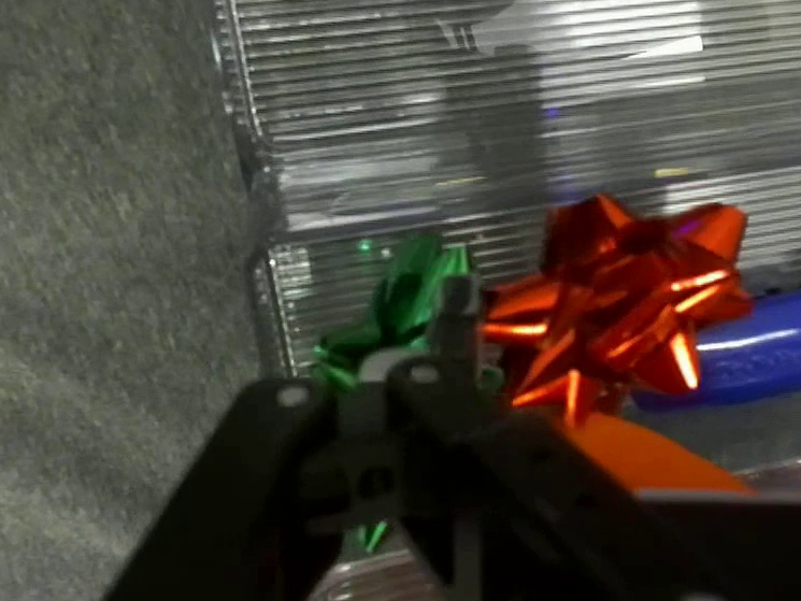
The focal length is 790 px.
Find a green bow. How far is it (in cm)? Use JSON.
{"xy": [402, 301], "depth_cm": 16.1}
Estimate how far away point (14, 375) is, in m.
0.210
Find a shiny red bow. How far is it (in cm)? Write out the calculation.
Pixel: (618, 296)
Endpoints: (591, 198), (646, 390)
Span in pixels = √((646 − 591)² + (390 − 198)²) = 200 px
True span ≈ 4.1 cm
Distance from the camera = focal length × true span / span in pixels = 790 × 4.1 / 200 = 16.2 cm
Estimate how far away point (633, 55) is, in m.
0.219
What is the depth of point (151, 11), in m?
0.187
